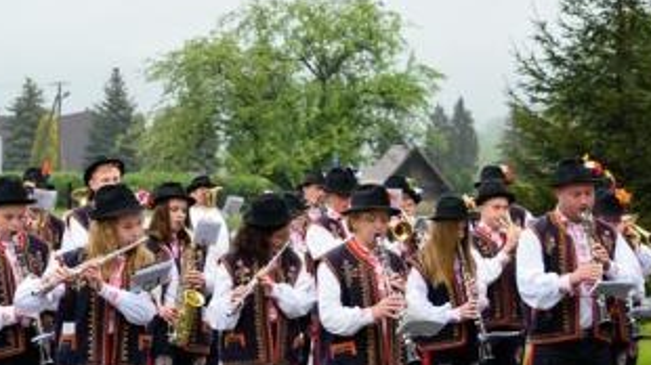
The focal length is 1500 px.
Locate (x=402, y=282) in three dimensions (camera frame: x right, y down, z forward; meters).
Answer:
(0.46, 0.61, 9.13)

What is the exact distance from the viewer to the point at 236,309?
1029cm

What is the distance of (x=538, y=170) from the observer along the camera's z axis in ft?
84.1

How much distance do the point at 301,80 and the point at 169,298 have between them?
64.8 metres

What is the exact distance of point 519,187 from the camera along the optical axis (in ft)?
85.1

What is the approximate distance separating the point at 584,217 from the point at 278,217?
2.03 m

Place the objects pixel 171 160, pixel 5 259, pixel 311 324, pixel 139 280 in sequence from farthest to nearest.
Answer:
pixel 171 160, pixel 311 324, pixel 5 259, pixel 139 280

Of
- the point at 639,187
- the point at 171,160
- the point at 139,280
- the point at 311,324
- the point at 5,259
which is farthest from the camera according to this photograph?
the point at 171,160

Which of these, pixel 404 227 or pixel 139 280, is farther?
pixel 404 227

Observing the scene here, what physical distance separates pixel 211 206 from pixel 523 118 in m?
11.8

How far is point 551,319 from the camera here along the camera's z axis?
981cm

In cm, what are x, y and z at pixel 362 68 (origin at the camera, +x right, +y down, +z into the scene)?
(184, -578, 7617)

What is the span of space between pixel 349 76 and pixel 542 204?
50.8m

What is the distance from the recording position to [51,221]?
1447 centimetres

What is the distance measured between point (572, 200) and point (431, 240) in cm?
96

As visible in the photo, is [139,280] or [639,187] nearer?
[139,280]

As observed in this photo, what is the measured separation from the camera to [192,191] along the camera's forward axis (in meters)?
14.2

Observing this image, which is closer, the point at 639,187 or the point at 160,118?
the point at 639,187

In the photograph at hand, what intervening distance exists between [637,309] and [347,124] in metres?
62.9

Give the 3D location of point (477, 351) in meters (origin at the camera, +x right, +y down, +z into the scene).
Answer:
(1.14, 1.27, 11.31)

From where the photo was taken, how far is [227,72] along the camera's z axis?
73339mm

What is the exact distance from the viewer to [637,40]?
2496 cm

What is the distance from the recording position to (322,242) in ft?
43.4
